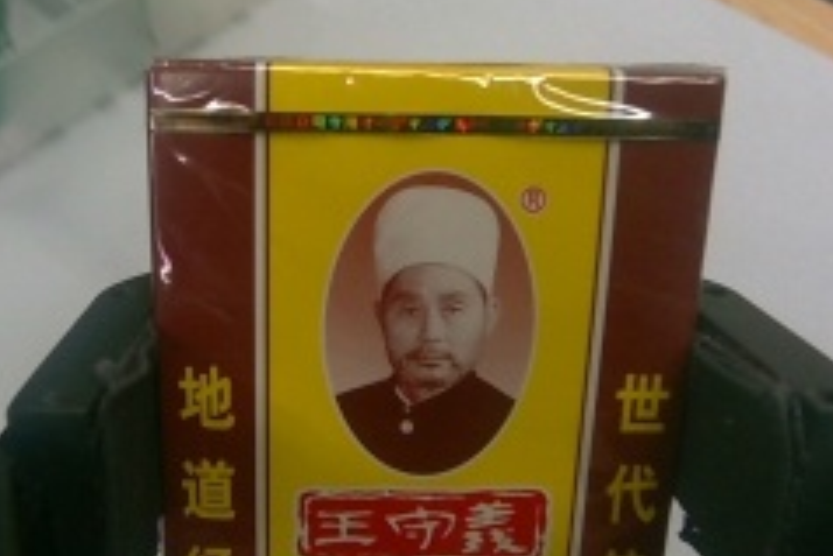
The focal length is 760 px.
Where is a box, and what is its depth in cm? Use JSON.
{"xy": [428, 222], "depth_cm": 7.6}
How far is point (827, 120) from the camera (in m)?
0.293
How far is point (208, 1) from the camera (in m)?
0.320
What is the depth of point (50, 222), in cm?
28.7
